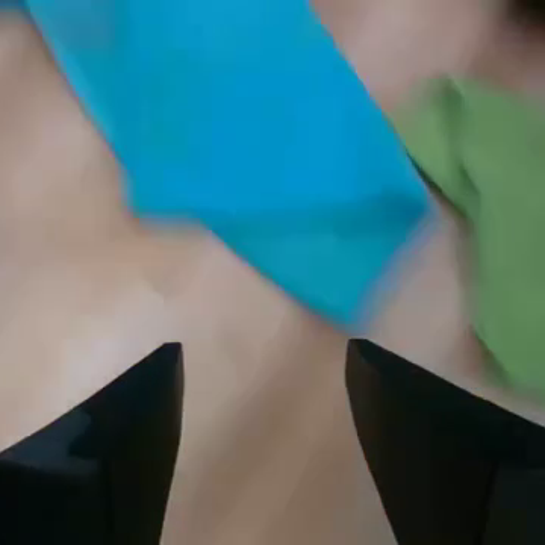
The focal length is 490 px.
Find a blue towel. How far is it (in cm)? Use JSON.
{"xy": [242, 137], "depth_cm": 30.7}
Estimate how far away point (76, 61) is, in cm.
30.9
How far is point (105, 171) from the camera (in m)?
0.302
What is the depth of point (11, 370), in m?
0.277
